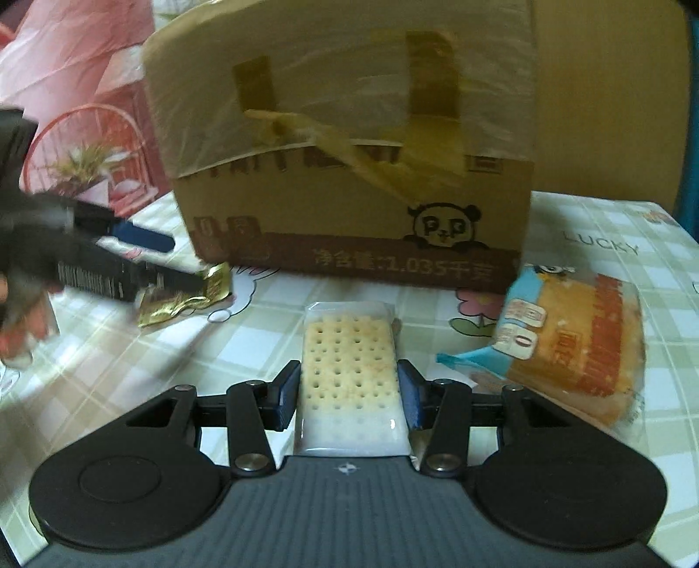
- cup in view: No
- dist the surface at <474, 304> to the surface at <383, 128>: 12.1 cm
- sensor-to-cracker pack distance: 13.0 cm
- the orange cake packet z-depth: 10.9 cm
